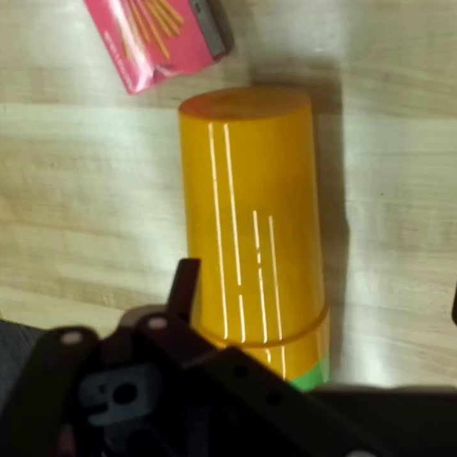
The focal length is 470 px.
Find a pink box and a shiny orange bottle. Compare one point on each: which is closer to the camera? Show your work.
Pink box: pixel (162, 39), depth ≈ 24.3 cm
Shiny orange bottle: pixel (247, 125), depth ≈ 20.5 cm
Depths: 20.5 < 24.3
Answer: shiny orange bottle
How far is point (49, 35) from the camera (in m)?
0.298
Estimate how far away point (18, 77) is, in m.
0.323
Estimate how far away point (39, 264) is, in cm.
42.5
